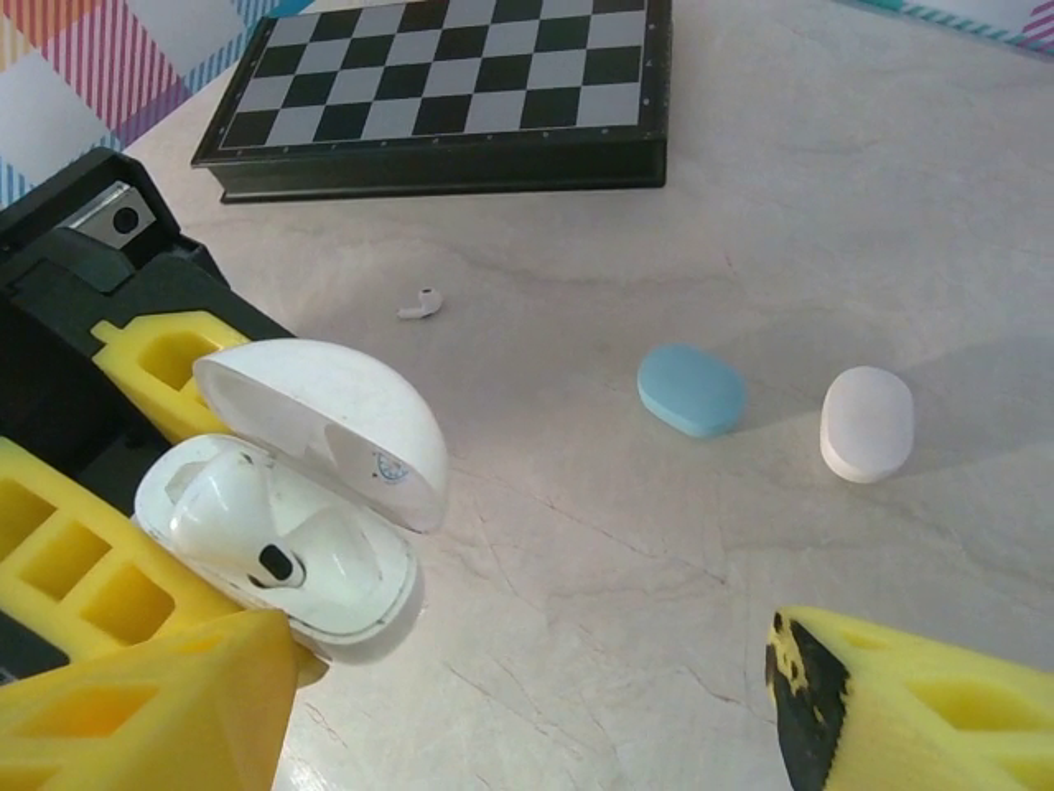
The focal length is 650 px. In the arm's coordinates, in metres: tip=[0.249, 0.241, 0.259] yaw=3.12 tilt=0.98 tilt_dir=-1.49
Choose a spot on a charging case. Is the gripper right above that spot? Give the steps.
Charging case: pixel (354, 437)
Where the gripper would land: (607, 724)
Error right in the picture: about -0.023 m
Error up in the picture: about 0.026 m
Picture right, in the arm's axes = (cos(yaw), sin(yaw)) = (cos(3.12), sin(3.12)) = (-1.000, 0.022)
Picture up, in the arm's axes = (-sin(yaw), cos(yaw)) = (-0.022, -1.000)
Move = error right * picture right + error up * picture up = -0.023 * (-1.000, 0.022) + 0.026 * (-0.022, -1.000) = (0.022, -0.027) m
New position = tip + move = (0.249, 0.241) + (0.022, -0.027) = (0.271, 0.214) m
Length of the move = sqrt(0.022^2 + (-0.027)^2) = 0.035 m
Lined up (within 0.02 m)? 0.035 >= 0.02, so no
